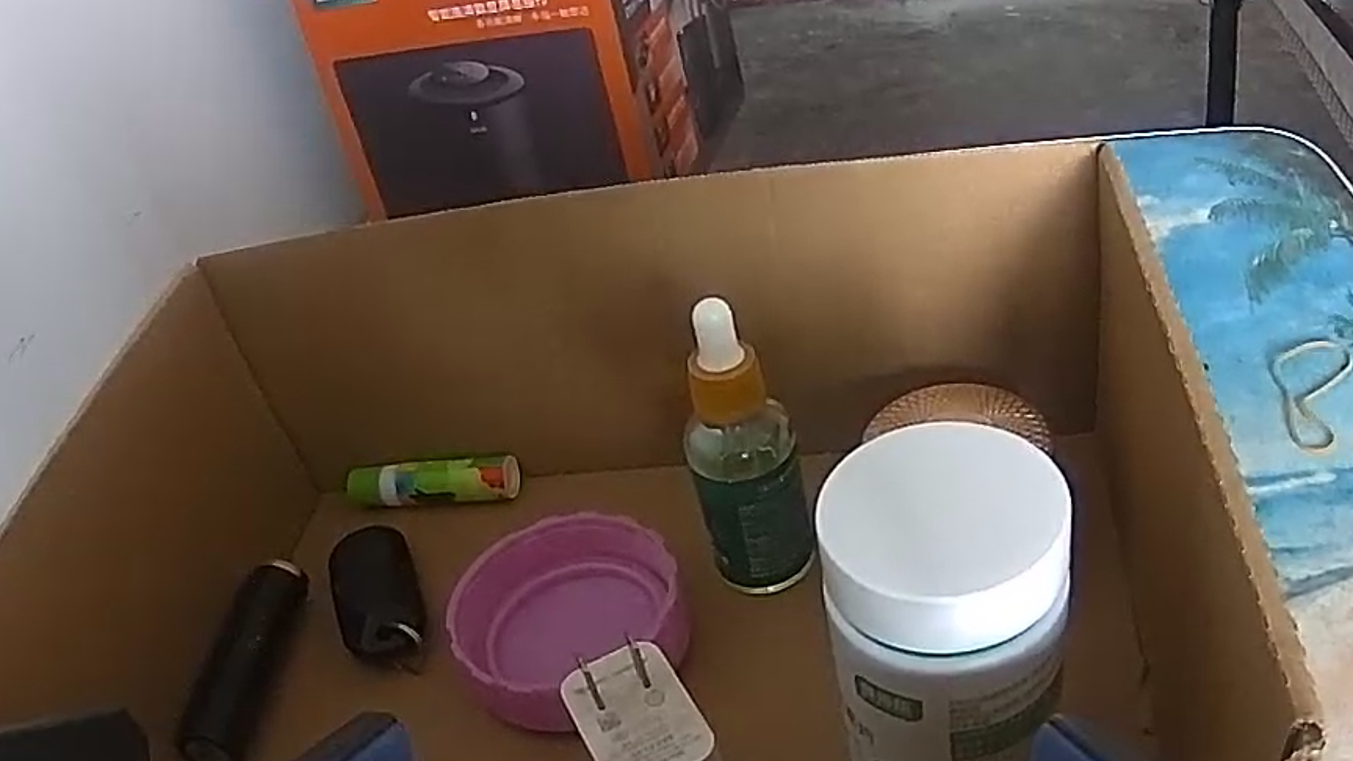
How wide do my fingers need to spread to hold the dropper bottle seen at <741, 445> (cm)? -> 3.2 cm.
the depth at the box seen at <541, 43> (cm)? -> 128.6 cm.
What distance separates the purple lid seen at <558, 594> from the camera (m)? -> 0.376 m.
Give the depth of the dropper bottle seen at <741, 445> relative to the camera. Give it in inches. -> 13.2 in.
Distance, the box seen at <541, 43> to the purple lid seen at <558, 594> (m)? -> 1.064 m.
